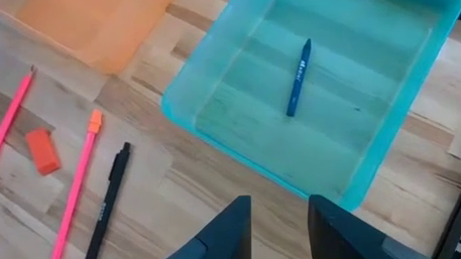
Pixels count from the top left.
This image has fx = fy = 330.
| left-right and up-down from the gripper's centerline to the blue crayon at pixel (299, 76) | right by 4 centimeters, up by 1 centimeter |
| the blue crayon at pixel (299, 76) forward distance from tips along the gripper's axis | 25 centimeters |
